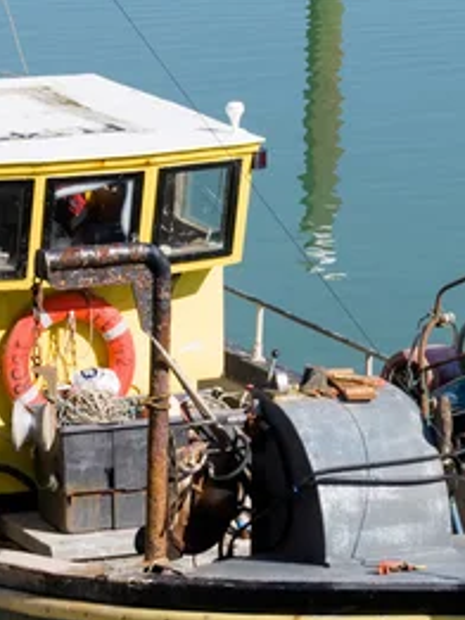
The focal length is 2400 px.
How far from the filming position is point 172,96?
2326 centimetres

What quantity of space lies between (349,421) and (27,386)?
197 centimetres

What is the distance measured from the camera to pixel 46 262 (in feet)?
34.1

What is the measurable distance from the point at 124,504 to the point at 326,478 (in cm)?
163

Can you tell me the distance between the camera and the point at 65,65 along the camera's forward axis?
2452 cm

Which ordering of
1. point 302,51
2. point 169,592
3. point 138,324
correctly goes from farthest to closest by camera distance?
point 302,51
point 138,324
point 169,592

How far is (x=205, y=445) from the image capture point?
413 inches

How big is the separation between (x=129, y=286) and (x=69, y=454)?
0.99 metres

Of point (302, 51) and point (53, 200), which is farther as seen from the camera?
point (302, 51)

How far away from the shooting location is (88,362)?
11446mm

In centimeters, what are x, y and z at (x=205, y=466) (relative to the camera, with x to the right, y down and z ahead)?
(-12, 67, 1027)

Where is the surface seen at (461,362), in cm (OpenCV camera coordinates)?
(104, 24, 1094)

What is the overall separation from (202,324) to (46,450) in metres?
1.30

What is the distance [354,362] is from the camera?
16594 millimetres

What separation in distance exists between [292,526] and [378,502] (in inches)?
15.1

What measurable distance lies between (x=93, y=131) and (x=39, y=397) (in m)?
1.30

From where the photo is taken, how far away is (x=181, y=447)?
34.8ft

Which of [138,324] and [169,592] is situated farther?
[138,324]

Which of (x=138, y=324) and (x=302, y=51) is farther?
(x=302, y=51)

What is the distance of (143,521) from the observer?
1102cm

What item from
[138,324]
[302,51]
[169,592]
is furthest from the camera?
[302,51]

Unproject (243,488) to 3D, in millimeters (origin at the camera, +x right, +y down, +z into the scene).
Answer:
(45, 761, 10287)

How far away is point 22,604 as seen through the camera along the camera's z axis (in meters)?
10.3
